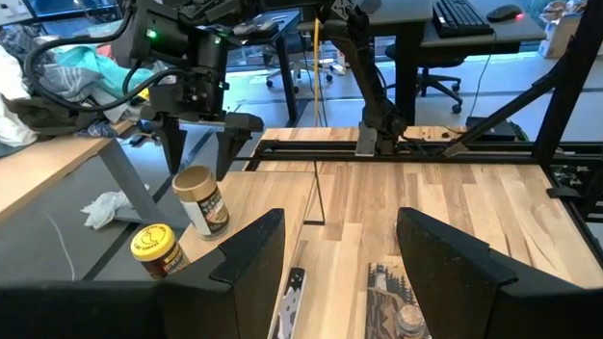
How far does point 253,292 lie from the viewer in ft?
0.238

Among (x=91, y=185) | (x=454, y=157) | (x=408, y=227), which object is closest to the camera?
(x=408, y=227)

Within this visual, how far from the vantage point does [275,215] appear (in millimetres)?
100

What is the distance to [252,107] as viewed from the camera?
2.786m

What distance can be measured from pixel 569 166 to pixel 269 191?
2.316ft

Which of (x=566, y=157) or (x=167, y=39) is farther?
(x=566, y=157)

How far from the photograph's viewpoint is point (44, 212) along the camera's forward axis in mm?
2013

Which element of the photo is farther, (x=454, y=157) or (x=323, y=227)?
(x=454, y=157)

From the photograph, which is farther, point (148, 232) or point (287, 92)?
point (287, 92)

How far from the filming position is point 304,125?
239.5 centimetres

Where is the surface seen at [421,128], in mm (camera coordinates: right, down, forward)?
(360, -123, 931)

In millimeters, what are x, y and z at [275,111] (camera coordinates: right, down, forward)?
(-216, -492, 2647)

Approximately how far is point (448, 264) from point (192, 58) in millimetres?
436

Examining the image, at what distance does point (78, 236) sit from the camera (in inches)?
70.21

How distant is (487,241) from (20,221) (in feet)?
8.347

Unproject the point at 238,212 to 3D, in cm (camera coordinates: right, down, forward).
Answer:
(-10.9, 7.4, 54.3)

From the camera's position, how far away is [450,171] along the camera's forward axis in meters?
0.770

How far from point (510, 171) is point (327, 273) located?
0.507m

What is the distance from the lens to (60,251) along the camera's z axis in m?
1.703

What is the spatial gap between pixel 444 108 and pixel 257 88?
5.742 ft

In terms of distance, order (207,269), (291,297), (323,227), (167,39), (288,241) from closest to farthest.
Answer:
(207,269)
(167,39)
(288,241)
(291,297)
(323,227)

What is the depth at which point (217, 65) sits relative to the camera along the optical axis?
1.435ft

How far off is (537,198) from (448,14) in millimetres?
710
